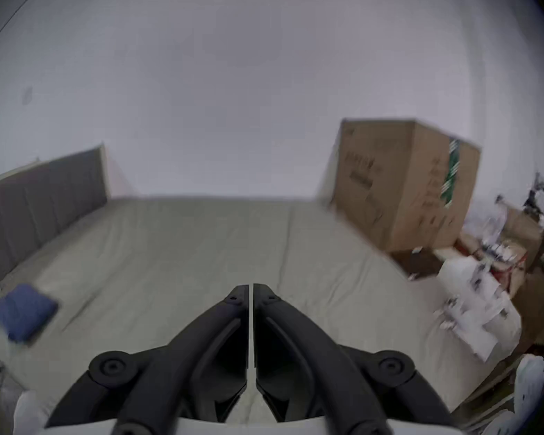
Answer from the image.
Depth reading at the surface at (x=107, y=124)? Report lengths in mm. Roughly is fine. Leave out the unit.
862
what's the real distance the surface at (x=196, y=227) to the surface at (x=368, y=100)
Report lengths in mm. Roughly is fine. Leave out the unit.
1212
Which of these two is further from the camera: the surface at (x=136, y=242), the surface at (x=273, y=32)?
surface at (x=273, y=32)
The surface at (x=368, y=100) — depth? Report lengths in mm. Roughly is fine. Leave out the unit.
988
